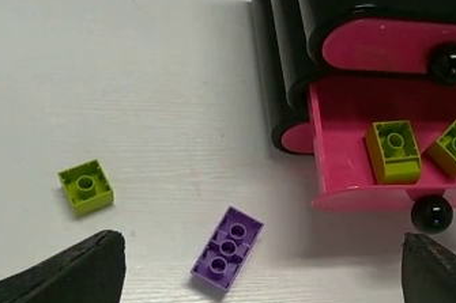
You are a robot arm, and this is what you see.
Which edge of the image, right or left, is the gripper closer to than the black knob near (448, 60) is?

left

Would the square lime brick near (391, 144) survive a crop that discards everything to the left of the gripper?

yes

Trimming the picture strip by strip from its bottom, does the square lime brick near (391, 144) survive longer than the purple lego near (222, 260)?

yes

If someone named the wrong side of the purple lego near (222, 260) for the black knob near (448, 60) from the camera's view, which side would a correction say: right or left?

right

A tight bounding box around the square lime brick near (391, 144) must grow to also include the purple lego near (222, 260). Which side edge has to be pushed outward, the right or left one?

left

